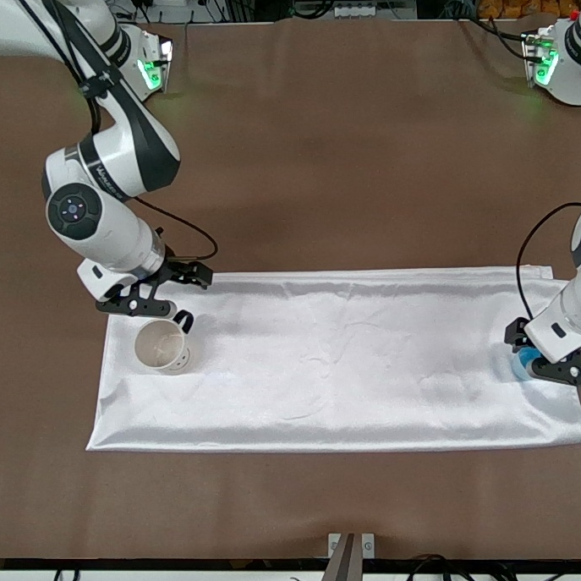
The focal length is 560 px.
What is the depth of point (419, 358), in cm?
106.1
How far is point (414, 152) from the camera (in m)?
1.218
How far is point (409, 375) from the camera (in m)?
1.049
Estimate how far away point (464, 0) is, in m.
2.064
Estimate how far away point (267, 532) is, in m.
0.965
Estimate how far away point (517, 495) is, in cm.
97.7
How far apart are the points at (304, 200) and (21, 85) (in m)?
0.735
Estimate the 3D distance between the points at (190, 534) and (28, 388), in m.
0.421
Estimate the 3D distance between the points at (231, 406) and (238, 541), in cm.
23.2
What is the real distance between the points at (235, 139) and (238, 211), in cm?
17.7
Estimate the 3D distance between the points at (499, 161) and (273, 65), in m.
0.564
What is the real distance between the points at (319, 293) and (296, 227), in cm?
15.9
